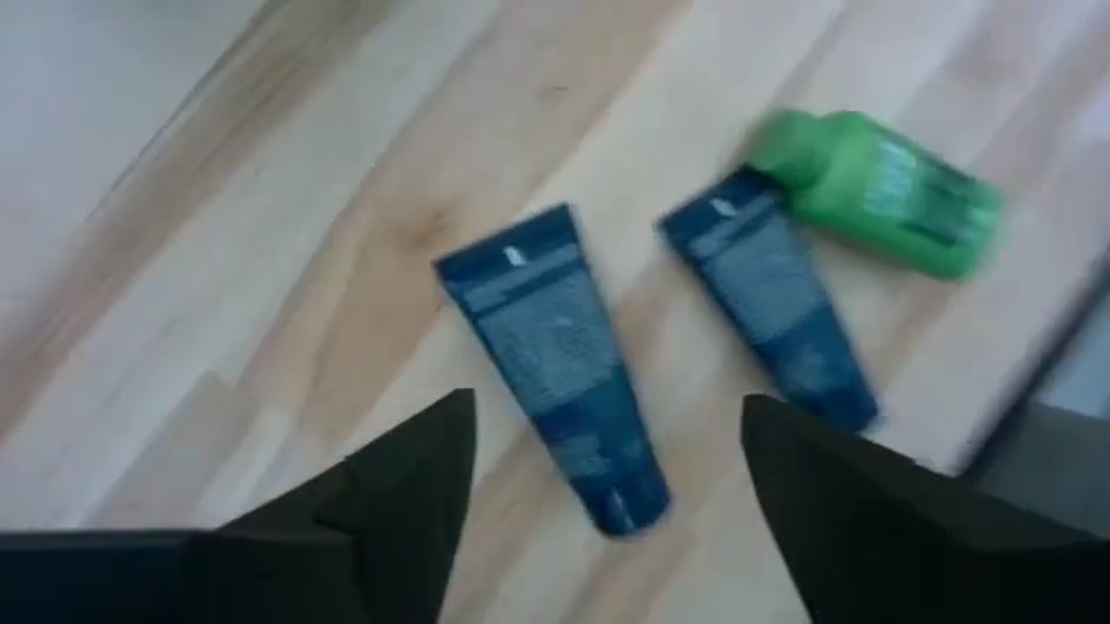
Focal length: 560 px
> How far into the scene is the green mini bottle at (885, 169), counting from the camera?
Approximately 7.2 inches.
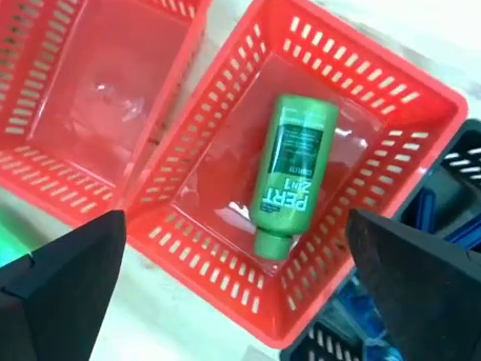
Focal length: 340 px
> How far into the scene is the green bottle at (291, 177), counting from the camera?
Approximately 7.7 inches.
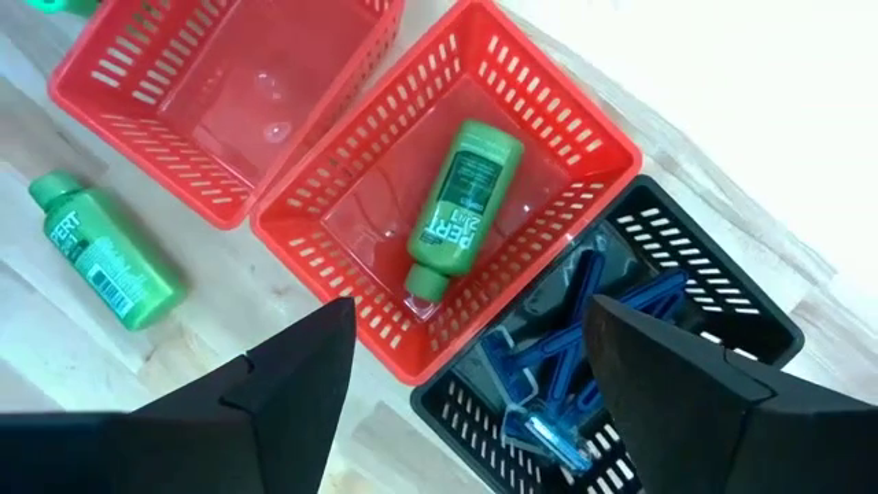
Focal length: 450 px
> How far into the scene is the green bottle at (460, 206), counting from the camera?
Approximately 9.2 inches.
